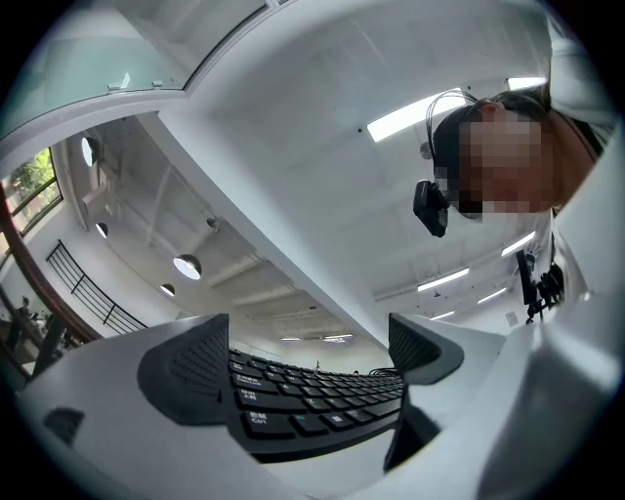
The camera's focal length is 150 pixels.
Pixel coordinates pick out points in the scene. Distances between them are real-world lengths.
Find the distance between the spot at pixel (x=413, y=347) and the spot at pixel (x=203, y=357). Somewhere around 0.128 m.
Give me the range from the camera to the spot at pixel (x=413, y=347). Around 0.073 m.
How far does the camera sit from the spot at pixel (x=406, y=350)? Looks like 0.079 m.
